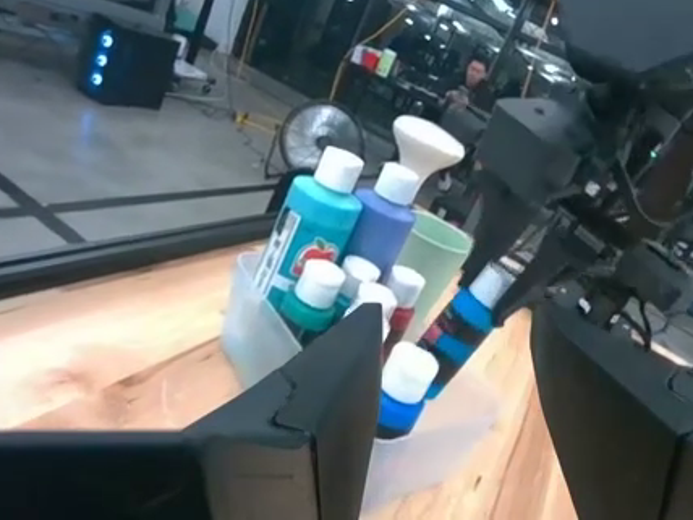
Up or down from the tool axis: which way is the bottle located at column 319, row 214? down
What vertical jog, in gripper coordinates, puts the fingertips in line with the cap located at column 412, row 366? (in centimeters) down by 10.9 centimetres
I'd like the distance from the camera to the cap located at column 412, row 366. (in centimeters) 28.3 centimetres
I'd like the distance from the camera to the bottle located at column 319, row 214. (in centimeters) 33.4 centimetres
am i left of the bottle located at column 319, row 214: no
